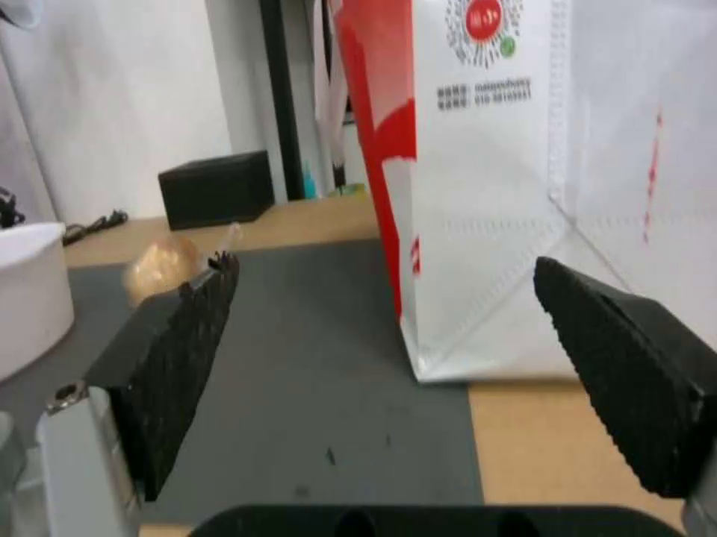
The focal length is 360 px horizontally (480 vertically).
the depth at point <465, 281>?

It's roughly 25.3 centimetres from the lens.

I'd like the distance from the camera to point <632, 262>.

Roughly 22.4 centimetres.

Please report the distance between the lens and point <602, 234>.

That's 22.4 centimetres.

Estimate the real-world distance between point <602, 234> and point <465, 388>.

Just about 12.2 centimetres.

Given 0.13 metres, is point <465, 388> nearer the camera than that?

nope

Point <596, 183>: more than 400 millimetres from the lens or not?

nope

